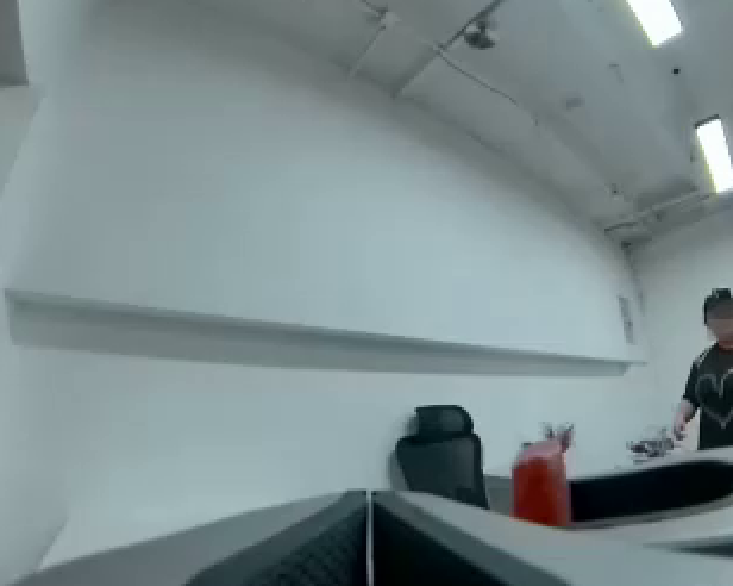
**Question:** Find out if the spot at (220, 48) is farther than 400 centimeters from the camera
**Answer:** no

